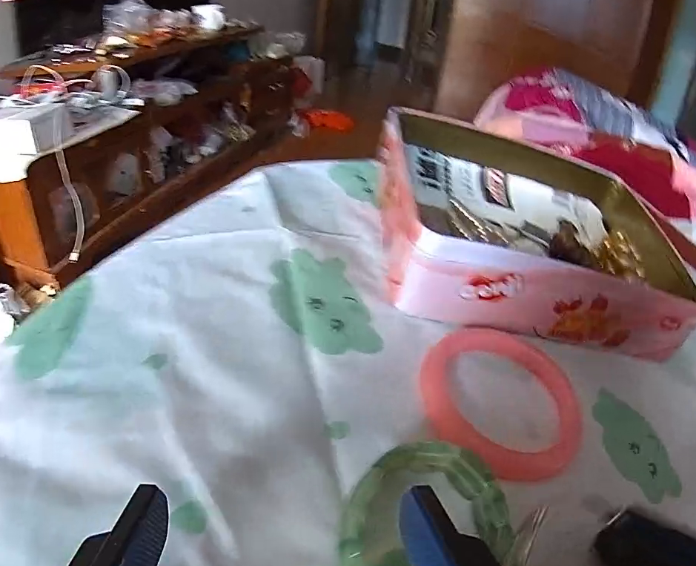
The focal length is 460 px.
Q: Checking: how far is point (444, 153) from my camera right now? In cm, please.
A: 31.9 centimeters.
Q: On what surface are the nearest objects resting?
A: They are resting on a white cloth printed with green cartoon shapes.
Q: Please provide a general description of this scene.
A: The photograph shows a household room viewed from just above a cloth-covered surface, with two rings and an open container holding assorted small items. Behind it, a long wooden cabinet is crowded with miscellaneous belongings. The dark tips of a gripper appear along the lower edge.
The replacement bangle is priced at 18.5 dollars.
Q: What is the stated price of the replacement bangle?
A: 18.5 dollars
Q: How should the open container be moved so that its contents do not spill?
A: Keep it level and lift it gently.
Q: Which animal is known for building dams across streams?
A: The beaver
